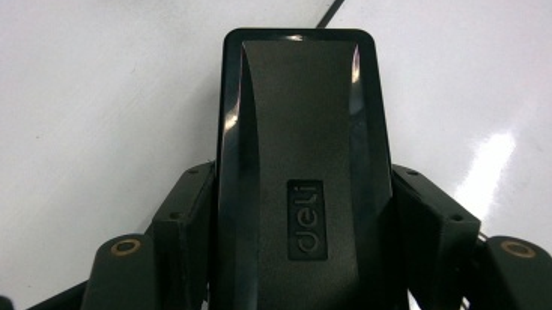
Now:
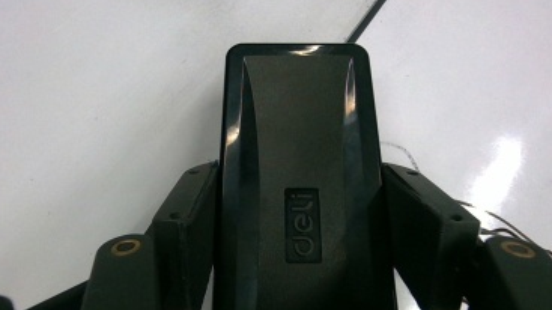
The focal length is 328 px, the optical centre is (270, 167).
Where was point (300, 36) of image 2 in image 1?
hidden
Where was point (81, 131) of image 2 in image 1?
[23, 151]
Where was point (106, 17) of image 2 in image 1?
[50, 27]
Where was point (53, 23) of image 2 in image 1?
out of view
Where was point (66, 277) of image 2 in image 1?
out of view
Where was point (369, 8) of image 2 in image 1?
[329, 6]
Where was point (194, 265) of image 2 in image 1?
on the gripper
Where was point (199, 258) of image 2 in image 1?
on the gripper
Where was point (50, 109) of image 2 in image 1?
out of view
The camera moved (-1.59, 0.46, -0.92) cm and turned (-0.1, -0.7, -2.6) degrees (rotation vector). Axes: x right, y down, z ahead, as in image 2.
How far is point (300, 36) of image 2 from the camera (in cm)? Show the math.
Same point in image 1: hidden, so can't triangulate
Depth by eye ≈ 15.7 cm
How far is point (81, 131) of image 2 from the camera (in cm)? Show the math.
Same point in image 1: (23, 151)
Lens distortion: small
Corrected for the turn = (23, 151) rotated by (0.1, 0.7, 2.6) degrees = (30, 140)
Shift in x = 30 - 81 = -51 px
Pixels from centre = 30 - 270 = -240 px
Depth = (focal length · move right - pixels from centre · move ahead) / shift = (328 · (-1.59) - (-240) · (-0.92)) / (-51) = (-521.52 - 220.8) / (-51) = -742.32 / (-51) = 14.6 cm
